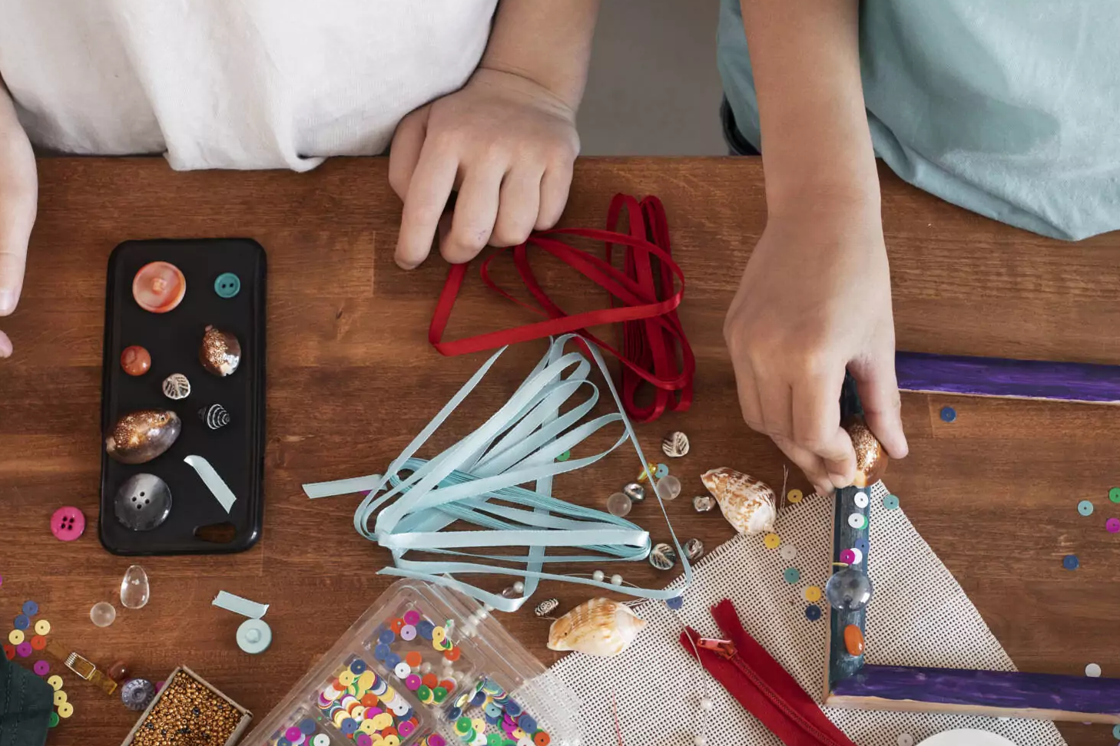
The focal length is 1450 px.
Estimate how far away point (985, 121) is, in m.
0.674
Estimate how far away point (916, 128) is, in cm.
69.5
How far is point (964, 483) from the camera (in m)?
0.699
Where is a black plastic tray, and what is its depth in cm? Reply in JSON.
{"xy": [207, 391], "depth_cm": 70.4}
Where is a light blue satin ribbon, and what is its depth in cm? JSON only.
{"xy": [504, 491], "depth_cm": 69.8}
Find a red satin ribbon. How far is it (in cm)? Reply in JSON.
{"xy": [627, 307], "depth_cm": 69.2}
